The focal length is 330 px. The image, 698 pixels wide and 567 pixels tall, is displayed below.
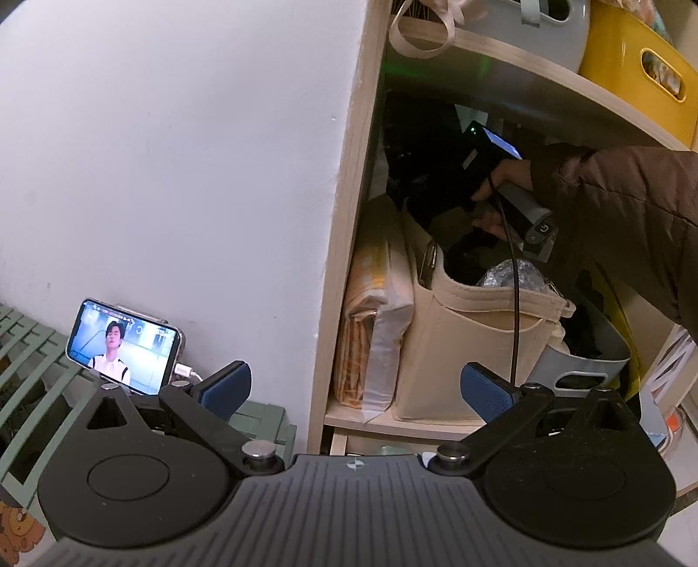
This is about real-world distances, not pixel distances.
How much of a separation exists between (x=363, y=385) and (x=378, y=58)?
29.5 centimetres

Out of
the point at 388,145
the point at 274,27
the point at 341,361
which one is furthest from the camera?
the point at 388,145

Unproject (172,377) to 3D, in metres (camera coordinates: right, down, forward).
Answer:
(-0.166, 0.082, 0.251)

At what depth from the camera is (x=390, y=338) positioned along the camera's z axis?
11.52 inches

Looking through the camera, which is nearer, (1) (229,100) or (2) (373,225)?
(1) (229,100)

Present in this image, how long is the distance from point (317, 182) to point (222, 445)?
0.646 feet

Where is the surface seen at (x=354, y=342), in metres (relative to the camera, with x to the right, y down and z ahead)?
(-0.003, 0.052, 0.301)

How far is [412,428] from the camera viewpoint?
0.328 meters

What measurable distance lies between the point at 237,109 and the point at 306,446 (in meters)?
0.363

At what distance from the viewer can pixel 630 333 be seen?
0.322 metres

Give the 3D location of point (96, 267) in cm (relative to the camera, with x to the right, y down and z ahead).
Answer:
(-29.4, -2.2, 28.1)

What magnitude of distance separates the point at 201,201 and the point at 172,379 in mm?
158

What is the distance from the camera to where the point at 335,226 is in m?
0.231

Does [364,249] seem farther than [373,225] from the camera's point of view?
No

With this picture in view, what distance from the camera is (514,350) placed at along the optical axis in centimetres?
27.2

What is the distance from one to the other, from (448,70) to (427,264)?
19.3 centimetres

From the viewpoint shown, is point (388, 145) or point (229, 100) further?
point (388, 145)

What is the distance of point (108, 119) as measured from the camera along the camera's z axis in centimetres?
20.8

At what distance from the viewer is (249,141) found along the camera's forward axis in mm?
216

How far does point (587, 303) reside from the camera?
42.6 cm

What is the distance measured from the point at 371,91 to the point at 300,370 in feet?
0.828

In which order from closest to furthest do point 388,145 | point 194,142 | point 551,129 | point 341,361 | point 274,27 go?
point 274,27, point 194,142, point 341,361, point 551,129, point 388,145

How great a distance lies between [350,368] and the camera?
320 millimetres
